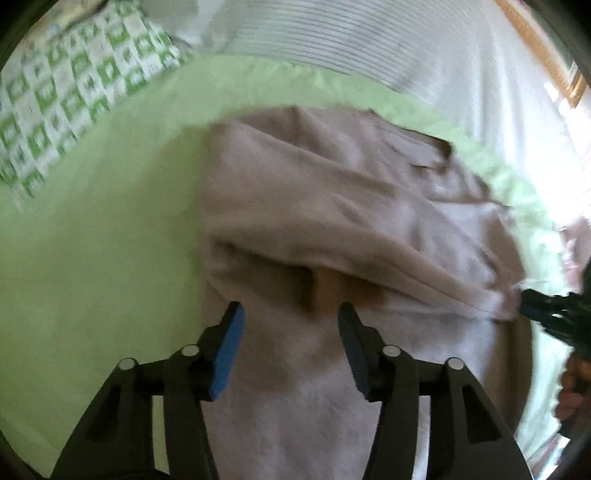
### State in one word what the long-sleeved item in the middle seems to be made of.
Fabric

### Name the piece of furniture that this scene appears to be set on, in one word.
Bed

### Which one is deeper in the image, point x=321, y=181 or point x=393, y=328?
point x=321, y=181

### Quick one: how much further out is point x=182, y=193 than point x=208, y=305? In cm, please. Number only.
3.0

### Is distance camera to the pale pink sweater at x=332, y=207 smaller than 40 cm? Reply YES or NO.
YES.

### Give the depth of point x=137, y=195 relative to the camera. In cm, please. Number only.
17.0

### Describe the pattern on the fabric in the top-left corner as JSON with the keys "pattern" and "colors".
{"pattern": "repeating small blocky shapes", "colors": ["green", "white"]}

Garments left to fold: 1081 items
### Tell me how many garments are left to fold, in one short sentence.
There are 1081 items left to fold.

